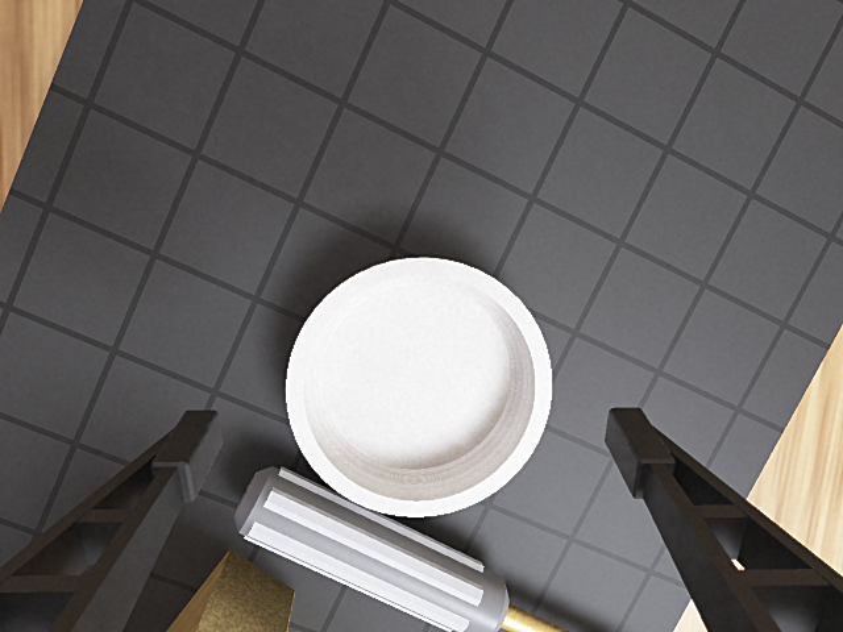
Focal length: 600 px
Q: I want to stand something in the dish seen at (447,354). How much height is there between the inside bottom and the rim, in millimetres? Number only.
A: 12
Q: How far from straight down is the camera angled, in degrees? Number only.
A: 10
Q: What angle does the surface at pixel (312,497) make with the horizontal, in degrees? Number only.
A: 67
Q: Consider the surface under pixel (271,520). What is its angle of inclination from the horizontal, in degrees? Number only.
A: 7
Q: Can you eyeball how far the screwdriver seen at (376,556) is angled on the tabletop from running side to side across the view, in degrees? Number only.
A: 29
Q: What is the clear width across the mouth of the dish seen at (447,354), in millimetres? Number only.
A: 57
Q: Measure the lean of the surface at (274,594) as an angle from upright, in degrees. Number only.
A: 0
